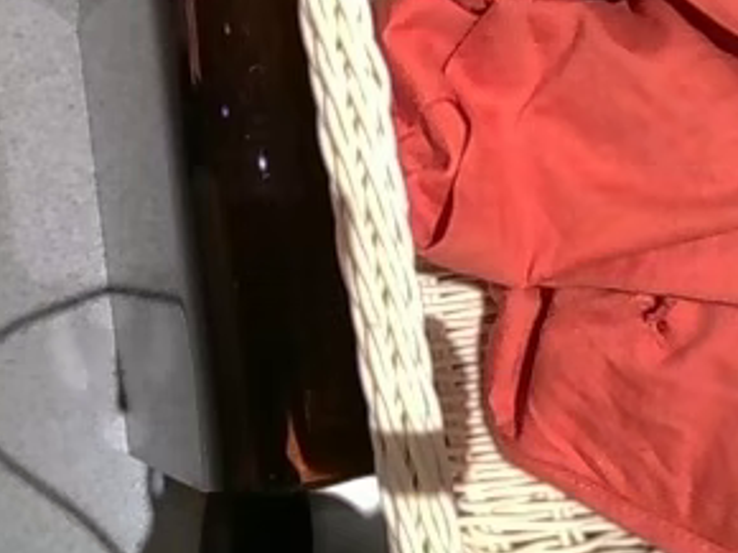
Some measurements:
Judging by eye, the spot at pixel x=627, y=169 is 25.8 cm from the camera.
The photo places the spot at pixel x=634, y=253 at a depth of 25.8 cm.
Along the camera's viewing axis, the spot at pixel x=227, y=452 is 29.4 cm out.
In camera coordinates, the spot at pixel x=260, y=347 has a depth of 28.6 cm.
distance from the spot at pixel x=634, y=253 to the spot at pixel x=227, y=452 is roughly 12.7 cm
